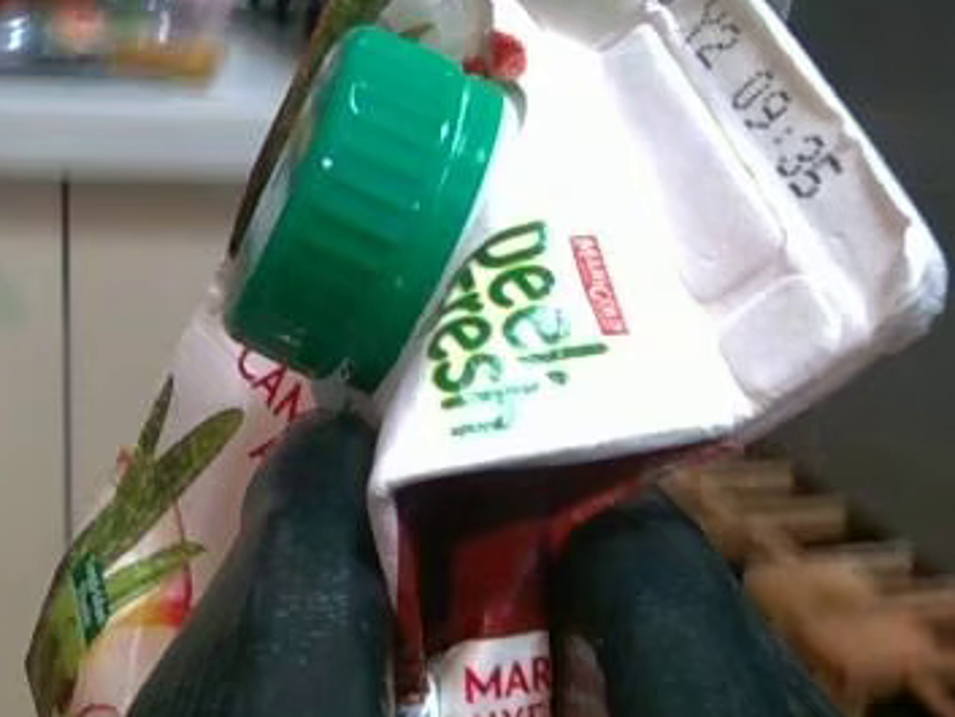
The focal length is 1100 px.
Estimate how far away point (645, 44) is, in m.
0.082
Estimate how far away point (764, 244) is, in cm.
7.3
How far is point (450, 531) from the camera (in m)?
0.075
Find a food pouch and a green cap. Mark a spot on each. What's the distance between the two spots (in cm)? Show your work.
Food pouch: pixel (688, 247), depth ≈ 7.6 cm
Green cap: pixel (363, 209), depth ≈ 7.9 cm
Offset across the image ≈ 2.3 cm
Depth offset = 7.9 - 7.6 = 0.3 cm
Straight-line distance = √(offset across the image² + depth offset²) = √(2.3² + 0.3²) = 2.3 cm
